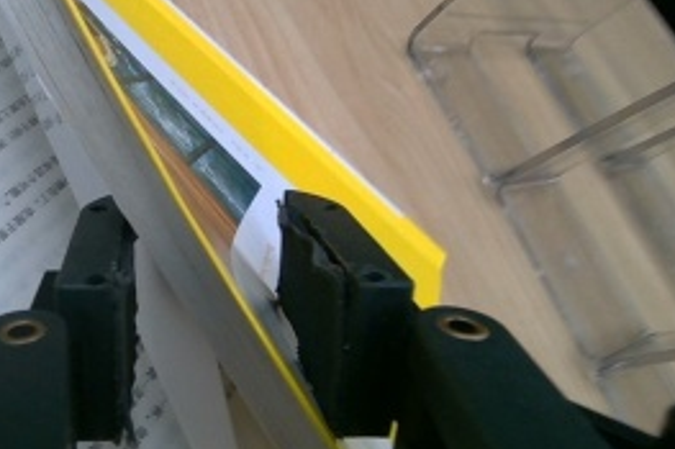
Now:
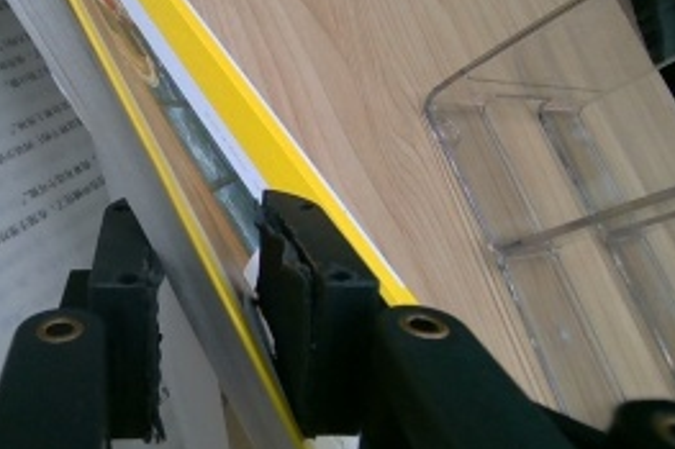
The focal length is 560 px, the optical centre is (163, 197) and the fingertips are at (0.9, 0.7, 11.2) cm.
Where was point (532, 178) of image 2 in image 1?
[525, 113]
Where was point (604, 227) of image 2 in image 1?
[604, 157]
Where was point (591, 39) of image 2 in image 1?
out of view
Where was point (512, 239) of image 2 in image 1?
[507, 169]
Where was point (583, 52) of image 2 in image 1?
out of view
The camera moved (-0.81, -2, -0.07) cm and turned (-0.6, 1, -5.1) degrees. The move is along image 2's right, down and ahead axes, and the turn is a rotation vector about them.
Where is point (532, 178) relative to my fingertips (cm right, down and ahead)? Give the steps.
In image 1: (525, 113)
Lens distortion: small
With the camera's turn undone = (525, 113) rotated by (0.6, -1, 5.1) degrees = (518, 140)
Disparity in y = 140 - 178 = -38 px
Pixels from centre = 140 - 197 = -57 px
Depth = (focal length * move down - pixels from centre * move ahead) / disparity = (560 * (-2) - (-57) * (-0.07)) / (-38) = (-1120 - 3.99) / (-38) = -1123.99 / (-38) = 29.6 cm
Right of the camera: about 19.7 cm
Down from the camera: about -1.0 cm
From the fingertips = (right, down, depth) - fingertips = (19.7, -1.0, 29.6) - (0.9, 0.7, 11.2) = (18.8, -1.7, 18.4) cm
Between the fingers? no
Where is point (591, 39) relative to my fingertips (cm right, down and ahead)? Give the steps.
In image 1: out of view, so can't triangulate
Depth by eye: about 24.0 cm
Right of the camera: about 18.6 cm
Down from the camera: about -6.8 cm
From the fingertips = (right, down, depth) - fingertips = (18.6, -6.8, 24.0) - (0.9, 0.7, 11.2) = (17.7, -7.5, 12.8) cm
Between the fingers? no
